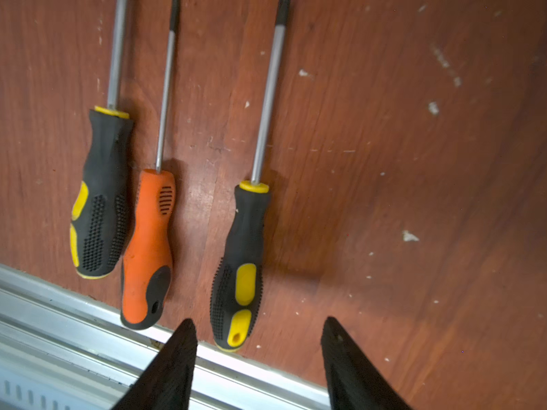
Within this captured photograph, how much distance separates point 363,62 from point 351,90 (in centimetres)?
1.1

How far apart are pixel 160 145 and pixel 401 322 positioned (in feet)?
0.508

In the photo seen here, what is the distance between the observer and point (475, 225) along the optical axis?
0.374 feet

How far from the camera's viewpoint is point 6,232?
14.4cm

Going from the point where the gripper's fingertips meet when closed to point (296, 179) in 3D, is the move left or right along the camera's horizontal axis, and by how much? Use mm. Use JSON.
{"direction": "right", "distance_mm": 18}

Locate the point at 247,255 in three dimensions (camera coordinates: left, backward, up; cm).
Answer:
(1.3, -11.0, -2.2)

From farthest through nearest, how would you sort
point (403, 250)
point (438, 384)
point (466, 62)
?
point (438, 384), point (403, 250), point (466, 62)

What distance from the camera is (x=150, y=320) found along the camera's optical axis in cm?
12.5

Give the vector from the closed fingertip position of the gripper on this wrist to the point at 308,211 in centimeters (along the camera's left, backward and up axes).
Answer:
(-2.4, -2.5, 4.6)

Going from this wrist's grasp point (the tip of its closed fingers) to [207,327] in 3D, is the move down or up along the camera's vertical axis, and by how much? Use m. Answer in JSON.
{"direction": "down", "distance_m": 0.025}

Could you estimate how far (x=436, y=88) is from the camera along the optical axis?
0.100 m

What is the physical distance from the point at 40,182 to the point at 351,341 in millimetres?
184

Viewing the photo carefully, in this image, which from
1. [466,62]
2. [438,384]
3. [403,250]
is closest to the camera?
[466,62]

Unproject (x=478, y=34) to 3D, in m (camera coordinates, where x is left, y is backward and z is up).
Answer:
(-0.080, -0.094, 0.062)

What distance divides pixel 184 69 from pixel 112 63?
3.2 cm

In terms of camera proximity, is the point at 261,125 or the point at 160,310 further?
the point at 160,310

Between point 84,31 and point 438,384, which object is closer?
point 84,31

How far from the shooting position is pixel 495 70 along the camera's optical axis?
9.6 cm

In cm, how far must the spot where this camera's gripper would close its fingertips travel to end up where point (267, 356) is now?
6.8

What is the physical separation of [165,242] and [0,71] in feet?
0.413

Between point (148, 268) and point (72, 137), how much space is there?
8.2cm

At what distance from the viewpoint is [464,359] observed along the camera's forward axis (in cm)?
13.4

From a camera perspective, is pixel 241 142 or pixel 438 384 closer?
pixel 241 142

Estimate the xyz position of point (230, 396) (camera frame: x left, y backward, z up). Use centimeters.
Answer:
(3.0, -16.2, -12.5)

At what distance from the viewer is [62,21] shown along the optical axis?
10.5 cm

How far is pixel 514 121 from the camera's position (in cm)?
10.1

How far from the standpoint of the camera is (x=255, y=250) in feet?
0.365
